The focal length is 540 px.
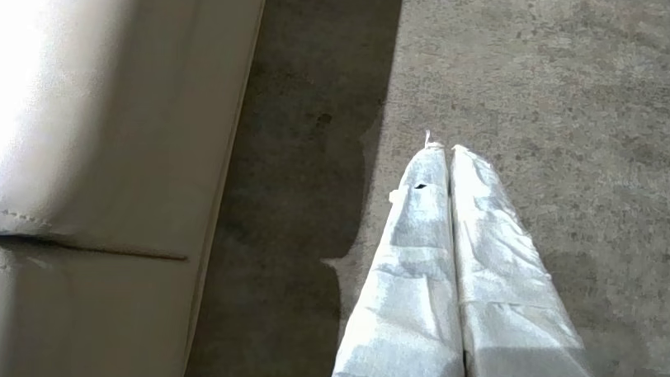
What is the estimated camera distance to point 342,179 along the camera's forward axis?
64.7 centimetres

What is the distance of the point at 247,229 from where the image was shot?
2.105 feet

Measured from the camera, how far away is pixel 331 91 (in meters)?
0.667

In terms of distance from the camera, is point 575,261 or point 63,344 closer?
point 63,344

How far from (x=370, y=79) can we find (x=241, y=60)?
0.791 feet

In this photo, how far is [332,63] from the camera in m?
0.673

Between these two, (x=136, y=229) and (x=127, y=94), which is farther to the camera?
(x=136, y=229)

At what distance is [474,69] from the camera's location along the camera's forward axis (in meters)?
0.662

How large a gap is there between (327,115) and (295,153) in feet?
0.197

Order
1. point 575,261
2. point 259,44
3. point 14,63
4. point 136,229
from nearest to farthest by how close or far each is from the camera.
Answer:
1. point 14,63
2. point 136,229
3. point 575,261
4. point 259,44

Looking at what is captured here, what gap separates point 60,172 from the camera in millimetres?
241

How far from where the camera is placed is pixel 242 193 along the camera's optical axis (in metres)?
0.648

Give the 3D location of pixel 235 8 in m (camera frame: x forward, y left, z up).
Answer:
(0.411, 0.073, 0.134)

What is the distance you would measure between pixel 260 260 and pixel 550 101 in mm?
403

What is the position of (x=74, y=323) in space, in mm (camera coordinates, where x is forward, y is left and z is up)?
(279, 127, -67)

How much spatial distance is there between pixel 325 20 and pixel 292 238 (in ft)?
0.909

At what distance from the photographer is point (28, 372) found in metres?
0.244

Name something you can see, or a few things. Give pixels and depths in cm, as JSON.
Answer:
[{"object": "sofa", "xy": [31, 92], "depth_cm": 23.6}]
